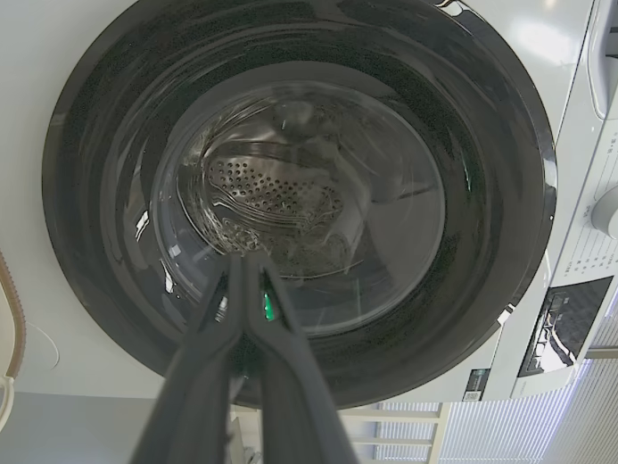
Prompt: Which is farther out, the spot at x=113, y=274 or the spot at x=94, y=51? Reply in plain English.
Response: That would be the spot at x=113, y=274.

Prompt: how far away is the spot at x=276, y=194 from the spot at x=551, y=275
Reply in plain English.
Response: Roughly 11.6 inches.

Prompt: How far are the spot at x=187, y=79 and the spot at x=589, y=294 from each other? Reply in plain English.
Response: That's roughly 18.6 inches.

